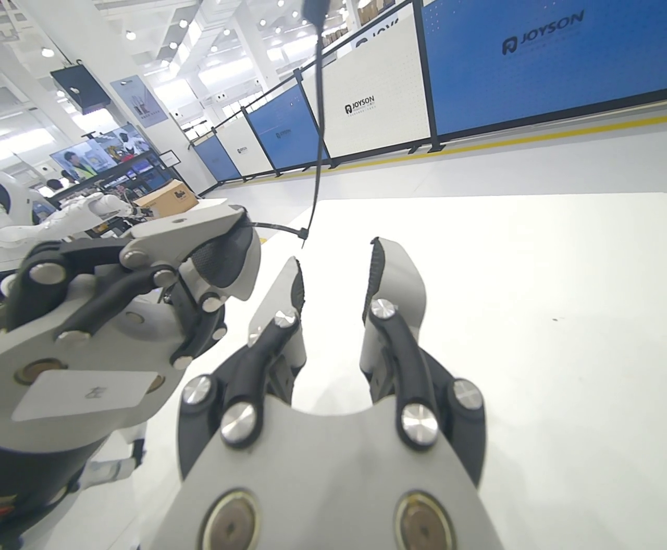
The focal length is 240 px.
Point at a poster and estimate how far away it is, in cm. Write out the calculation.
Location: (133, 90)
Edge pixels: (129, 108), (150, 91)
Span in pixels = sqrt((150 - 129)**2 + (108 - 91)**2) = 27 px
Real span ~ 47.8 cm
Distance from the camera = focal length * real span / span in pixels = 240 * 47.8 / 27 = 424.9 cm
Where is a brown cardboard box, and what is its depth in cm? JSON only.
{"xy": [172, 199], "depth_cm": 142.2}
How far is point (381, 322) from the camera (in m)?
0.08
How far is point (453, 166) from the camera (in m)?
1.86
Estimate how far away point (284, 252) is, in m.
0.52
